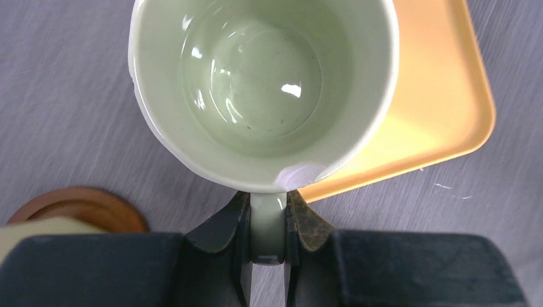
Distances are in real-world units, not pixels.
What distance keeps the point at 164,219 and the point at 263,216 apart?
0.461 ft

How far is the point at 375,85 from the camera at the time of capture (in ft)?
0.311

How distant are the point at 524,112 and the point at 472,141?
66mm

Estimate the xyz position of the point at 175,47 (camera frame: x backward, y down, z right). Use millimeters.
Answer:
(-119, -47, -42)

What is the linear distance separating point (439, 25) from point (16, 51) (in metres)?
0.348

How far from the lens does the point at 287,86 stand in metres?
0.165

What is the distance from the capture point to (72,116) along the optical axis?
213 mm

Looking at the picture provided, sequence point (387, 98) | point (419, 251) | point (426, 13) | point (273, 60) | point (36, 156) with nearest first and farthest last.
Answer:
point (419, 251)
point (387, 98)
point (273, 60)
point (36, 156)
point (426, 13)

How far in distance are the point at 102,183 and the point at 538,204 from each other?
15.13 inches

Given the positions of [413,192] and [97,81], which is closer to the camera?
[97,81]

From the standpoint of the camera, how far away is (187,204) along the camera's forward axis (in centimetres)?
22.2

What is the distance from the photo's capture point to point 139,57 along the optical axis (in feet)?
0.312

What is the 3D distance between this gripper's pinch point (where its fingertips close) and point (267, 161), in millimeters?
37

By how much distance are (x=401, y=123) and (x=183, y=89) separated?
0.624 feet

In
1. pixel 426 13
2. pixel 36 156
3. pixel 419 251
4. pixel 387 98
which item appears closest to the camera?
pixel 419 251

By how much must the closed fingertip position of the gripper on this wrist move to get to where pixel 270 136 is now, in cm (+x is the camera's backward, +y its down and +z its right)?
(-1.3, -2.9, 0.2)

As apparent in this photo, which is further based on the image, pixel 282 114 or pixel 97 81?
pixel 97 81

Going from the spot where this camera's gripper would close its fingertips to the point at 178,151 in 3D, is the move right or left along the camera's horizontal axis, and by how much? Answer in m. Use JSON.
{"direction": "left", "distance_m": 0.030}

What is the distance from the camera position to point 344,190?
0.731 ft

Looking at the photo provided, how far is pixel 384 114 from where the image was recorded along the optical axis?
0.091 metres

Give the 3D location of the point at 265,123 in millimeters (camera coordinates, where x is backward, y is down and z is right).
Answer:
(-166, -19, -4)

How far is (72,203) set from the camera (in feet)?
0.666

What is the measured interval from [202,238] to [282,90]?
0.365 feet

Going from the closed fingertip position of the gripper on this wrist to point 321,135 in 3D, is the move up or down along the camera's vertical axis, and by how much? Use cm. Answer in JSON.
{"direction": "up", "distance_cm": 2.7}

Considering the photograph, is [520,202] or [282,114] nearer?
[282,114]

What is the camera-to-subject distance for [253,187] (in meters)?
0.097

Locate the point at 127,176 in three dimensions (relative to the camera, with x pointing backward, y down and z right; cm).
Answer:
(-21.7, 1.6, -11.4)
